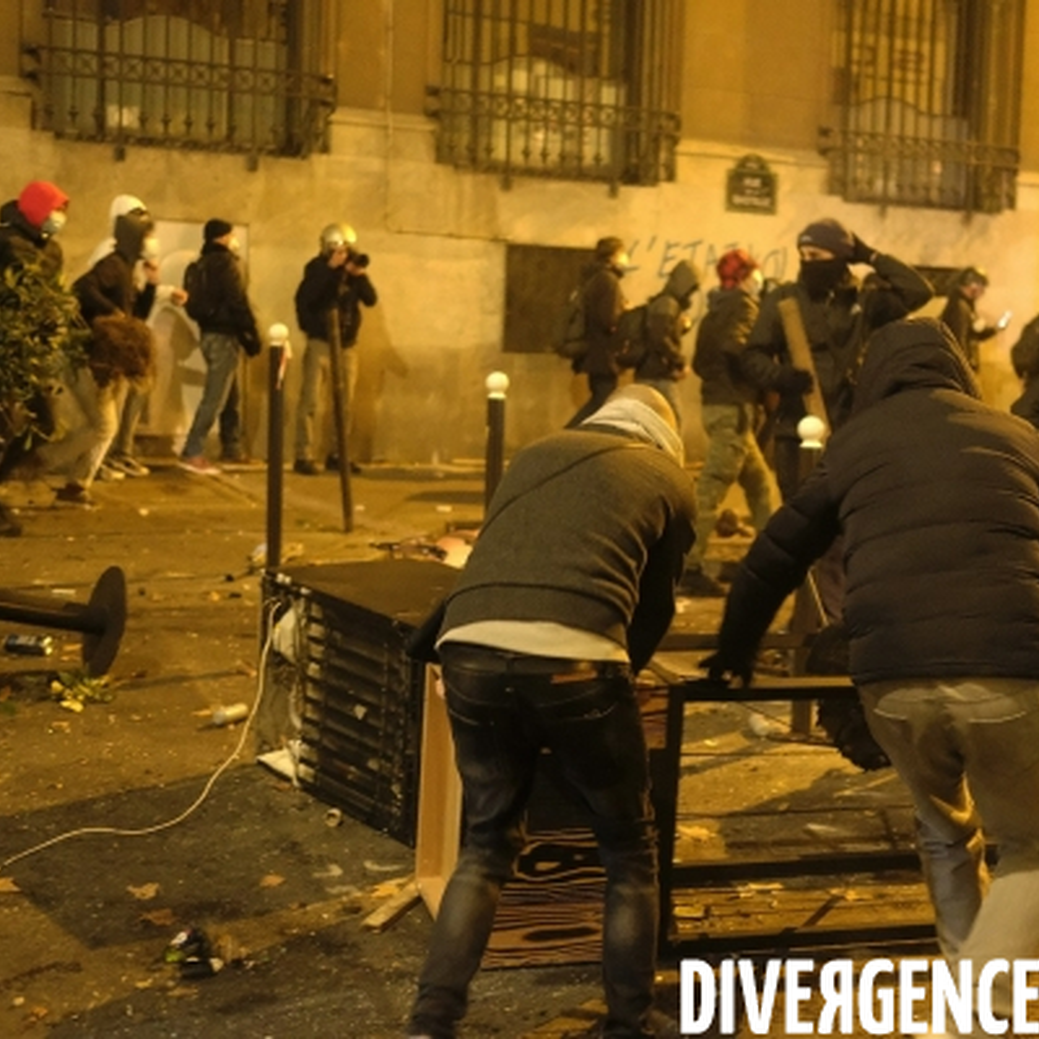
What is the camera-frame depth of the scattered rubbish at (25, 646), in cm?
879.7
